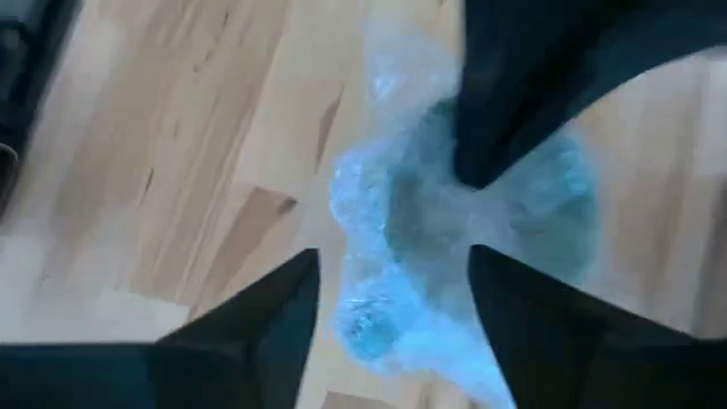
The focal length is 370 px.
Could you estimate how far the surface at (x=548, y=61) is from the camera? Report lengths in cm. 11.1 cm or so.
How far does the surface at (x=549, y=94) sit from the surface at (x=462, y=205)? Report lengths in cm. roughly 5.0 cm
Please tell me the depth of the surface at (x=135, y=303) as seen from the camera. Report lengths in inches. Approximately 7.7 in.
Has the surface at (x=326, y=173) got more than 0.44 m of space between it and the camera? no
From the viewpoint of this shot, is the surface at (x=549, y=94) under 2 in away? no
